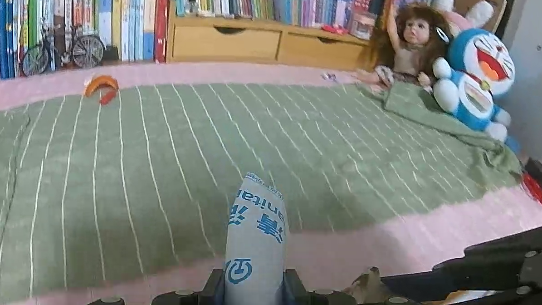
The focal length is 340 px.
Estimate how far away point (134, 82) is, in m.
0.514
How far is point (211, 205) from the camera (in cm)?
30.6
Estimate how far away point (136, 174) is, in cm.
32.4
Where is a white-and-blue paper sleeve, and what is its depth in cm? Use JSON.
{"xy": [254, 254], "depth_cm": 13.3}
